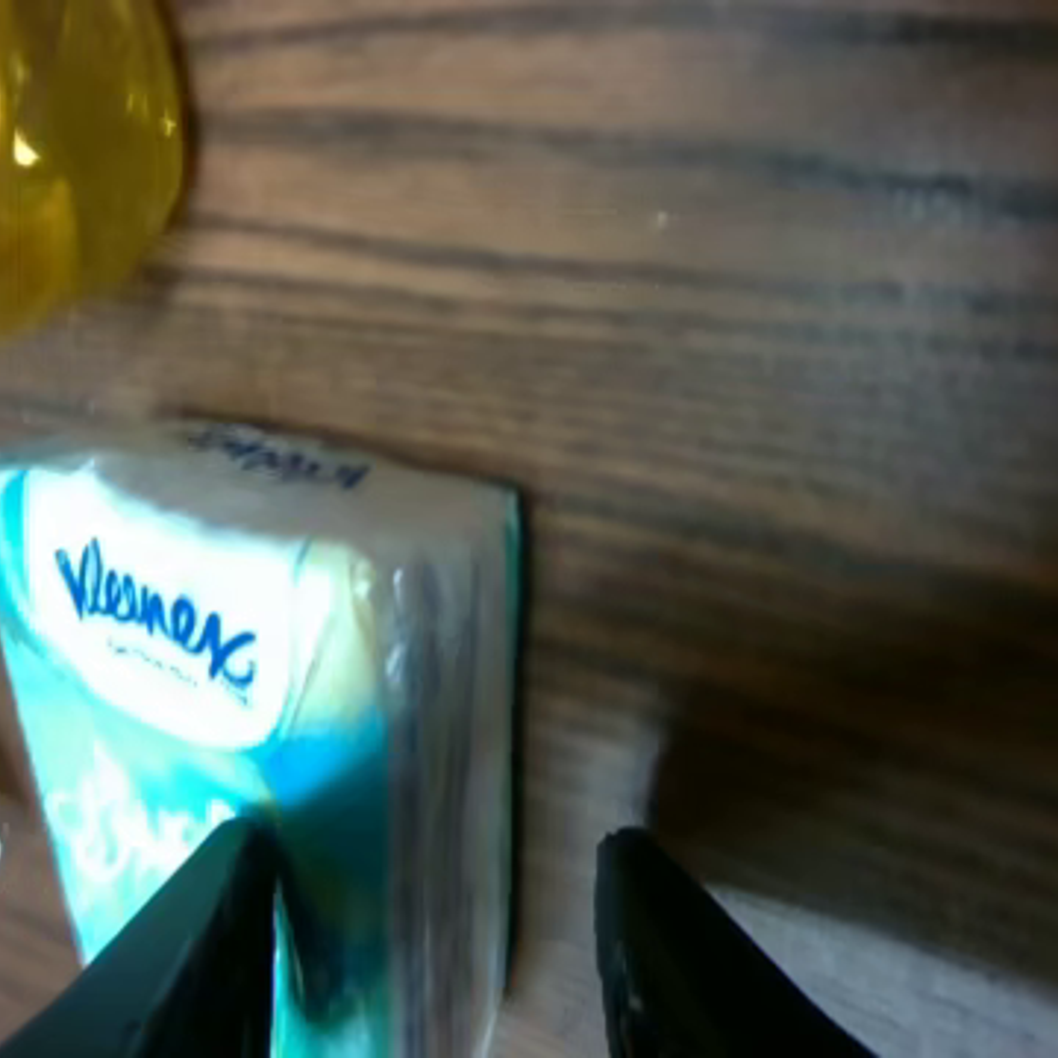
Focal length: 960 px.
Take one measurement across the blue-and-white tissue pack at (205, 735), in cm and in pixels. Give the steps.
Real span ≈ 5.6 cm
Opposite edges: (25, 729), (510, 747)
Span in pixels = √((510 - 25)² + (747 - 729)²) = 485 px
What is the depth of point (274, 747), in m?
0.085
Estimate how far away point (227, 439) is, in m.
0.106
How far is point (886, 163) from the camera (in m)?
0.068
